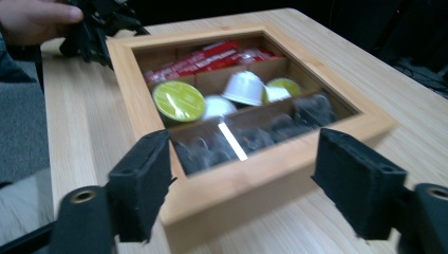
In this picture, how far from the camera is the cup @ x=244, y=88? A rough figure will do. 0.26 meters
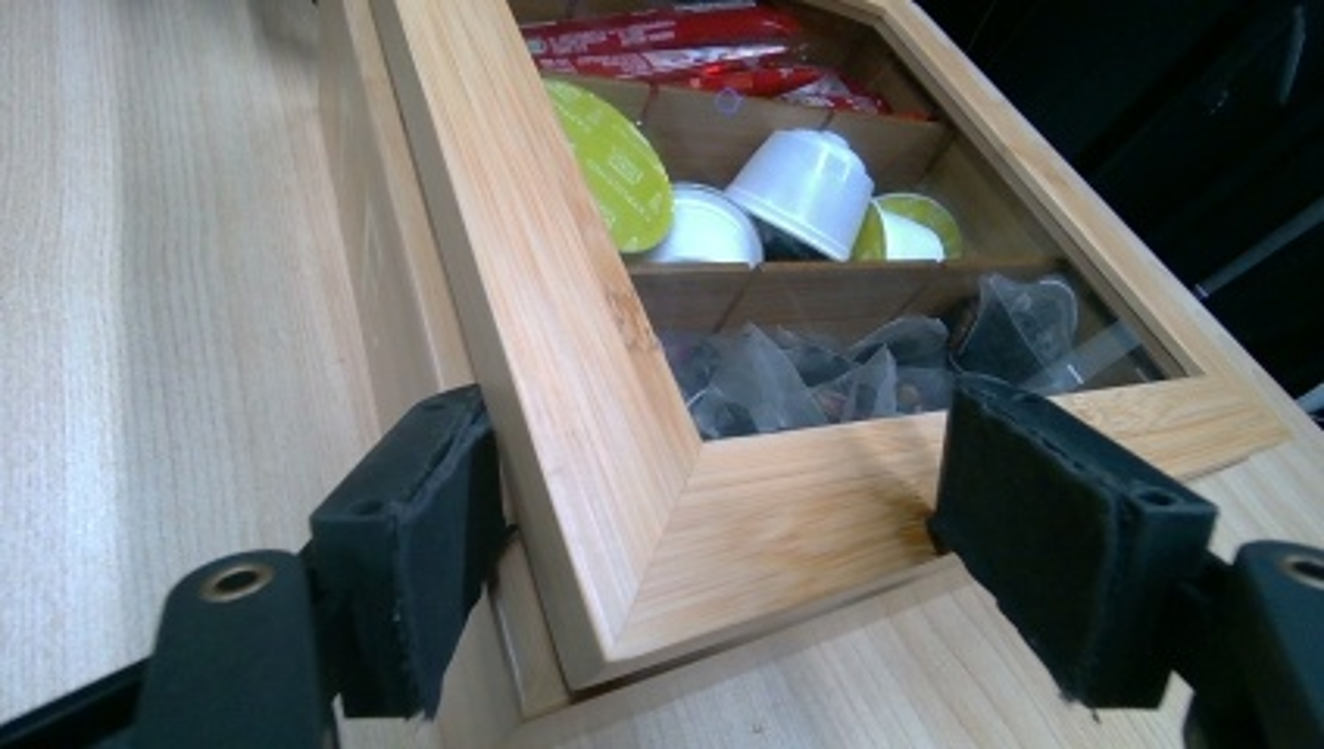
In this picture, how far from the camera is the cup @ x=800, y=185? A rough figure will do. 0.21 meters
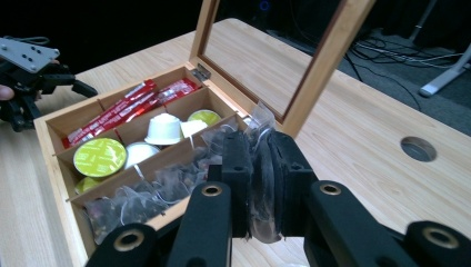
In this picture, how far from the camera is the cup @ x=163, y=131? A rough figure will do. 0.30 meters
